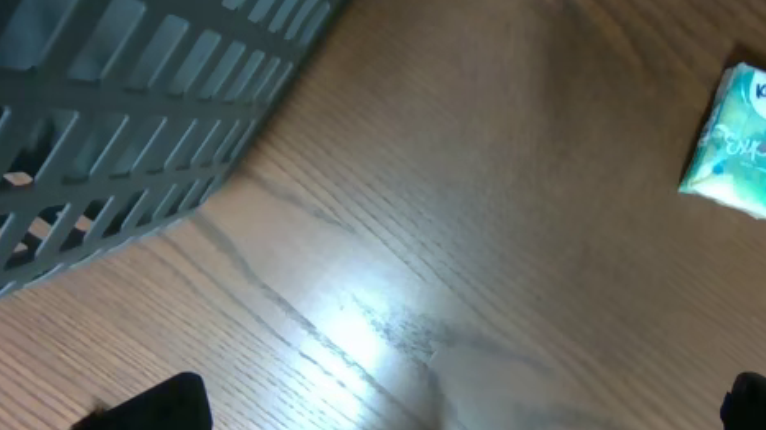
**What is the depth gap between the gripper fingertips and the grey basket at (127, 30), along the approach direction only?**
roughly 8.9 centimeters

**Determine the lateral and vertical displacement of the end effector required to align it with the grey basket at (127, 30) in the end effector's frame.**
9.5 centimeters to the left and 5.4 centimeters up

